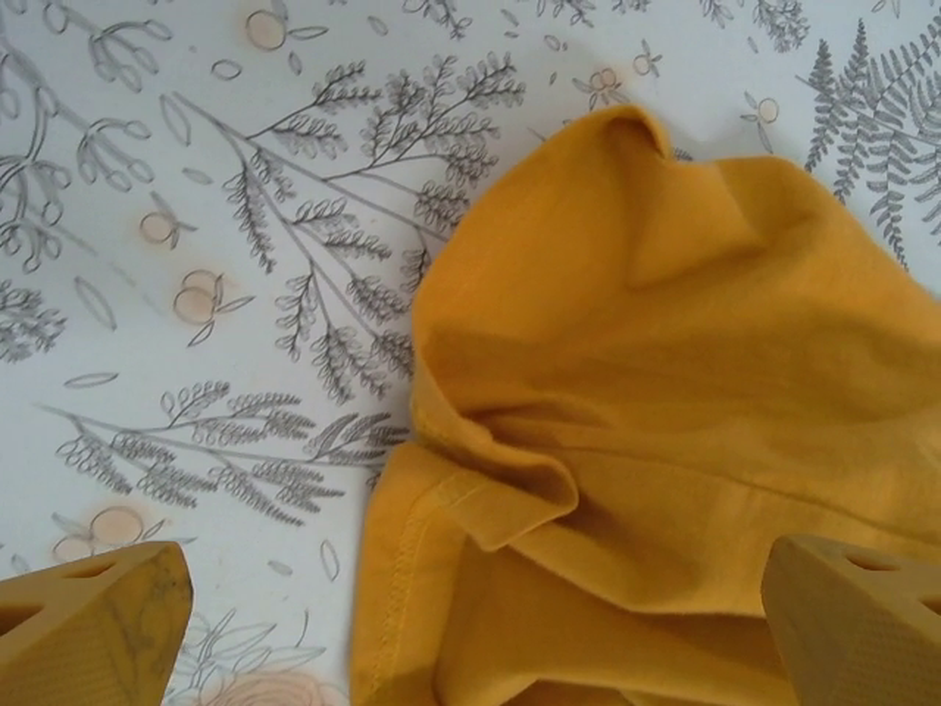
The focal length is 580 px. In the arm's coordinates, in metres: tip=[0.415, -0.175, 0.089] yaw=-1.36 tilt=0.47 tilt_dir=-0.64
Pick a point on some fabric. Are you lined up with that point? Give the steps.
Fabric: pixel (681, 368)
Going straight down, the gripper lands at: (378, 441)
Gap right in the picture ~ 0.088 m
Gap up in the picture ~ 0.017 m
Picture right, in the arm's axes = (cos(yaw), sin(yaw)) = (cos(-1.36), sin(-1.36)) = (0.209, -0.978)
Picture up, in the arm's axes = (-sin(yaw), cos(yaw)) = (0.978, 0.209)
Move = gap right * picture right + gap up * picture up = 0.088 * (0.209, -0.978) + 0.017 * (0.978, 0.209) = (0.035, -0.083) m
Goal = tip + move = (0.415, -0.175) + (0.035, -0.083) = (0.450, -0.258) m
Length of the move = sqrt(0.035**2 + (-0.083)**2) = 0.090 m
Lined up (within 0.02 m)? 0.090 >= 0.02, so no
